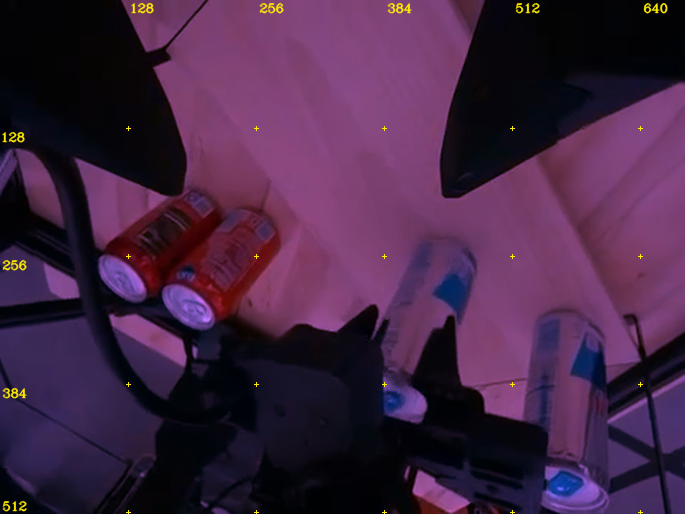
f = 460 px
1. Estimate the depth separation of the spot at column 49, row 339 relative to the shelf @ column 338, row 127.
252.0 cm
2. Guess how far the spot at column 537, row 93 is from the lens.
6.1 cm
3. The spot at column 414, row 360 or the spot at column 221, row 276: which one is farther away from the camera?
The spot at column 221, row 276
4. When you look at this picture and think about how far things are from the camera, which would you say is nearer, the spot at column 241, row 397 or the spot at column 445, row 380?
The spot at column 241, row 397
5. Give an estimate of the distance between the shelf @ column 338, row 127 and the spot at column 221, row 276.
17.0 cm
